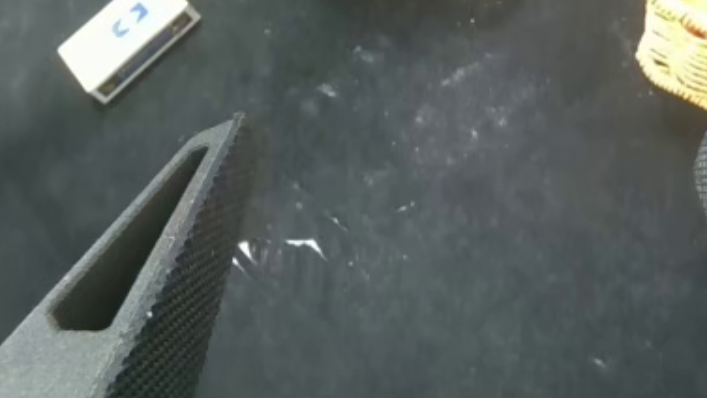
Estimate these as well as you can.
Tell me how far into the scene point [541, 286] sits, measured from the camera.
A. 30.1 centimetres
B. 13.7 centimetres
A.

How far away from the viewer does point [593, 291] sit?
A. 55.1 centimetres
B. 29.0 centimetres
B.

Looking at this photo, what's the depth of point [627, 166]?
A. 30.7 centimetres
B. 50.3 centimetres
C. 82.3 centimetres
A.

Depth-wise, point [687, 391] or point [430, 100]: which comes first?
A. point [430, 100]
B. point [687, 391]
B.

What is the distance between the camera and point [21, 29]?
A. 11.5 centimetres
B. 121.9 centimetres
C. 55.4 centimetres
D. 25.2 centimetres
C.

